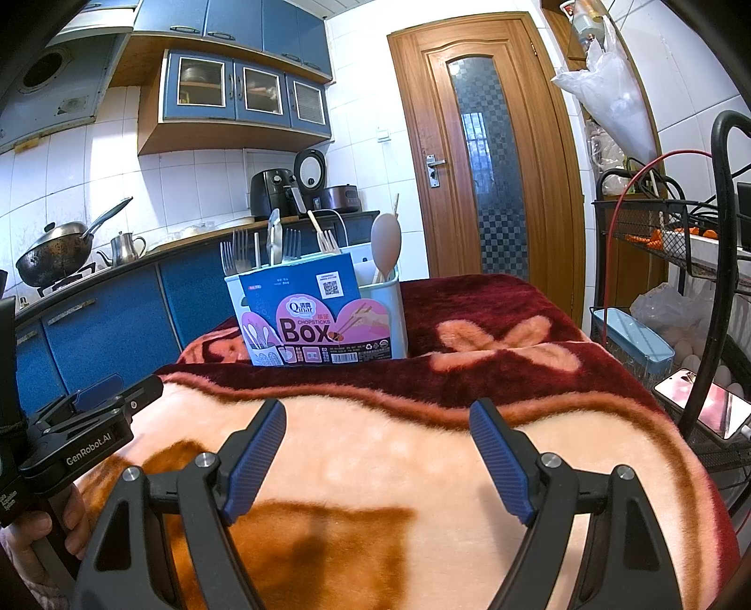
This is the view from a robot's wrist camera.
Input: The spoon seen at (387, 229) less wide than 0.055 m? (yes/no)
Output: Yes
